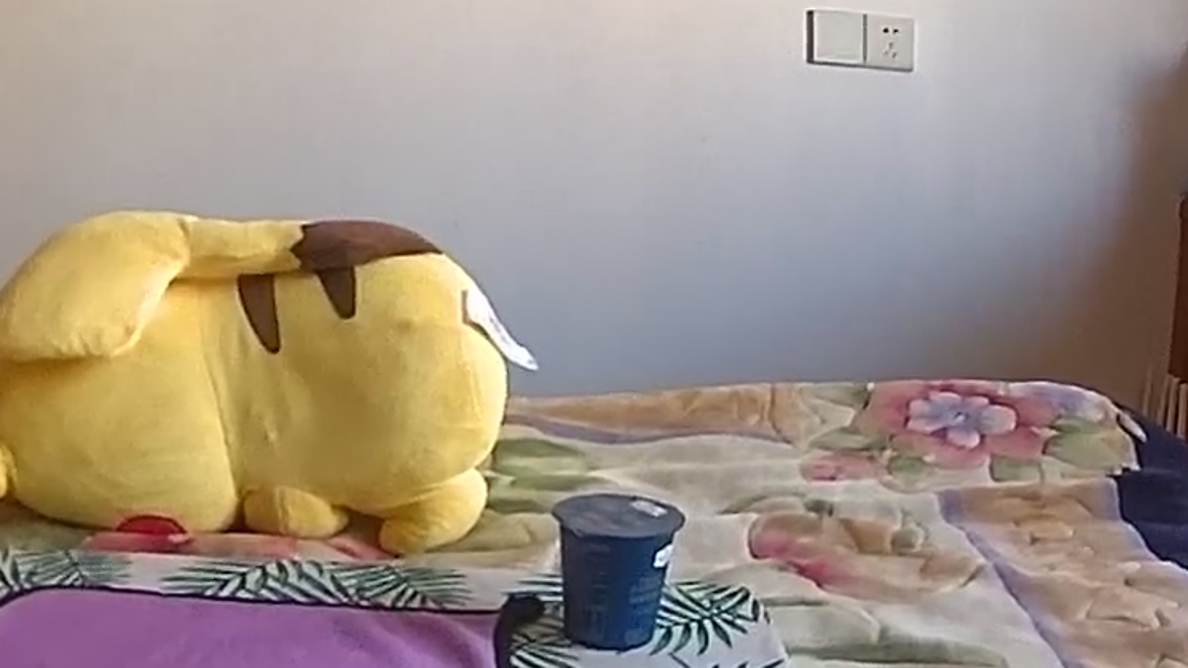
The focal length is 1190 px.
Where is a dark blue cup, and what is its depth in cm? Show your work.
Pixel: (614, 542)
Opposite edges: (562, 571), (665, 571)
Span in pixels = 665 - 562 = 103 px
Physical span ≈ 5.3 cm
Distance from the camera = focal length × physical span / span in pixels = 1190 × 5.3 / 103 = 61.2 cm
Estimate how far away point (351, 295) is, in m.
0.806
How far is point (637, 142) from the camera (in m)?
1.718
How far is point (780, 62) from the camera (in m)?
1.653
